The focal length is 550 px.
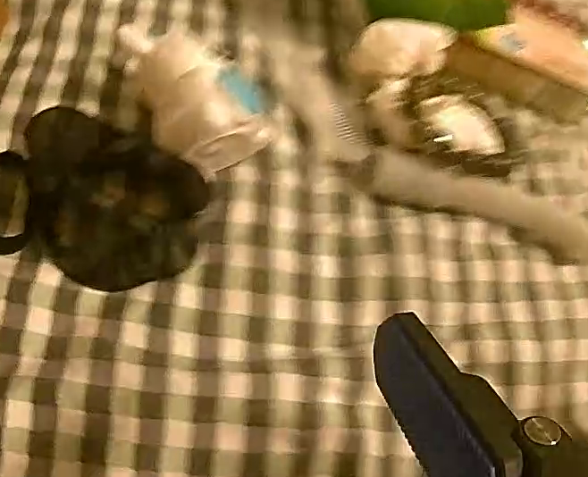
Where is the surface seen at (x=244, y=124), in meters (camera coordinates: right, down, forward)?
(-0.019, -0.045, 0.216)

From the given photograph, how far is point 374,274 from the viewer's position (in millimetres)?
244

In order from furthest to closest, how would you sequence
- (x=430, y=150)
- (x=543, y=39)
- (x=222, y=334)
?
(x=543, y=39) → (x=430, y=150) → (x=222, y=334)

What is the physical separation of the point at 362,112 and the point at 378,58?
3.0 cm

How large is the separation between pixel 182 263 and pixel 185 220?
1.8 cm

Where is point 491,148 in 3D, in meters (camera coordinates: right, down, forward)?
(0.098, -0.040, 0.256)

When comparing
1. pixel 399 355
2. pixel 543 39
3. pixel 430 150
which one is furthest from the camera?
pixel 543 39

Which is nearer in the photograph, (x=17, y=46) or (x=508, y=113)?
(x=17, y=46)

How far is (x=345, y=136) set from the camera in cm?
27.5

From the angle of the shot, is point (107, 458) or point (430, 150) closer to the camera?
point (107, 458)

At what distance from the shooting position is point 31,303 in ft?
0.667

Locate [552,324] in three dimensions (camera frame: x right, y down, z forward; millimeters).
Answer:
(131, 45, 252)

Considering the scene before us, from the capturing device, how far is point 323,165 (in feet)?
0.869

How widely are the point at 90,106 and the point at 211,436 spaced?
16.2 cm

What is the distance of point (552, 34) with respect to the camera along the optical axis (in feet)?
0.970

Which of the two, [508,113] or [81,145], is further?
[508,113]

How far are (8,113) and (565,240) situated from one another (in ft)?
0.965

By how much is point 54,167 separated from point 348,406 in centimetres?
15.1

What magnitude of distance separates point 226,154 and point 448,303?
0.394ft

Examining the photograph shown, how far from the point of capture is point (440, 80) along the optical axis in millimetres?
271

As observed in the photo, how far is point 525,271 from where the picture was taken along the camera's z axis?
26.3 centimetres

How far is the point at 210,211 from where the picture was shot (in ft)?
0.791

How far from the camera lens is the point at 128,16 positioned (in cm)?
27.6
